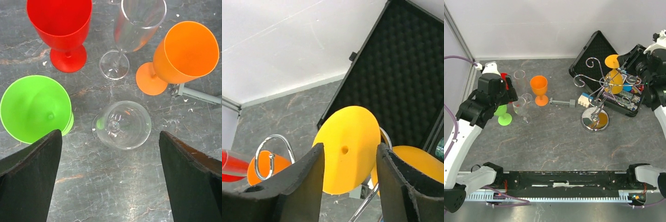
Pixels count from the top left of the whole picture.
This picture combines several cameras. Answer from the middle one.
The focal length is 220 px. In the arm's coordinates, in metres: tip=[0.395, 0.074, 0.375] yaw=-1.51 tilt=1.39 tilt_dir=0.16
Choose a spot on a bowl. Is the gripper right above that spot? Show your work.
Bowl: at (426, 162)
Spot straight below the gripper: (362, 154)
Error right in the image ≈ 0.028 m
Error up in the image ≈ 0.016 m (as if seen from straight overhead; perspective puts the point's pixel below the landing spot)
Image right, in the arm's axes = (cos(yaw), sin(yaw)) = (cos(-1.51), sin(-1.51)) = (0.061, -0.998)
Image up, in the arm's axes = (-sin(yaw), cos(yaw)) = (0.998, 0.061)
Move = error right × image right + error up × image up = 0.028 × (0.061, -0.998) + 0.016 × (0.998, 0.061) = (0.018, -0.027) m
New position = tip + move = (0.395, 0.074) + (0.018, -0.027) = (0.413, 0.047) m
Distance to move = √(0.018² + (-0.027)²) = 0.032 m
Lined up (within 0.02 m)? 0.032 ≥ 0.02, so no
